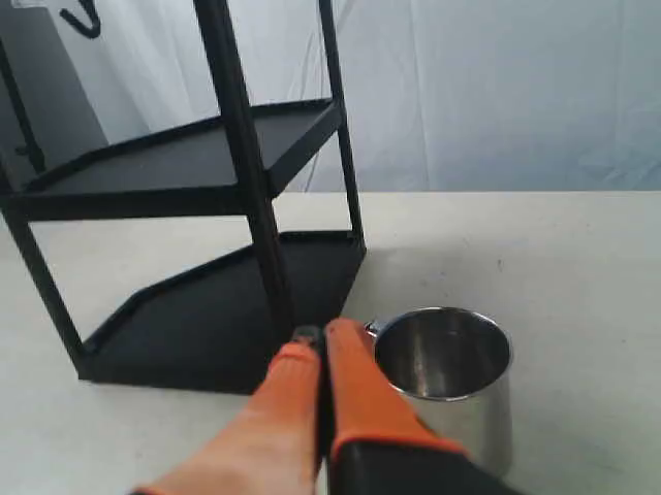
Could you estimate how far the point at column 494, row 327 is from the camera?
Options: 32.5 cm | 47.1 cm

32.5 cm

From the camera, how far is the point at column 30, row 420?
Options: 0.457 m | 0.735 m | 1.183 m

0.457 m

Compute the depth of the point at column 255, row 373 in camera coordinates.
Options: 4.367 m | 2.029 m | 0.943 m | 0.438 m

0.438 m

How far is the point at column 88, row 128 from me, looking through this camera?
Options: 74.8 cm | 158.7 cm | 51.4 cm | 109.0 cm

109.0 cm

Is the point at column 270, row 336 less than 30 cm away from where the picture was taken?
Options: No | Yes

No

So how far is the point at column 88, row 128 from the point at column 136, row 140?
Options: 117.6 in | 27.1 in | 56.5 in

27.1 in

